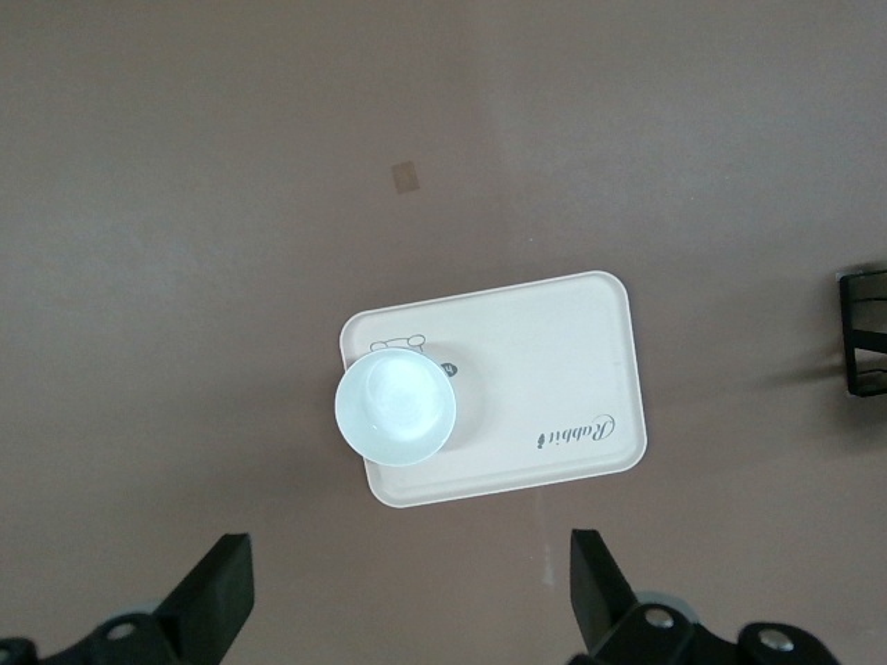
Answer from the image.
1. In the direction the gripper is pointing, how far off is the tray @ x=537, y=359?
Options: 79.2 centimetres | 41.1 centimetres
41.1 centimetres
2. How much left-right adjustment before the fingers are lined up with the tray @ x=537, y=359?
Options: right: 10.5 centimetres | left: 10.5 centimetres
right: 10.5 centimetres
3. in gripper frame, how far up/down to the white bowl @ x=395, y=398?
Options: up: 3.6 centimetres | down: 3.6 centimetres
down: 3.6 centimetres
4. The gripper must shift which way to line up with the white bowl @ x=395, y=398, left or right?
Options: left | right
left
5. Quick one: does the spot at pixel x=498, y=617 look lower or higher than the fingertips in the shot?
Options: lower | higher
lower
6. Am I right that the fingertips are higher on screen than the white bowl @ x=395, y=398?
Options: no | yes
no
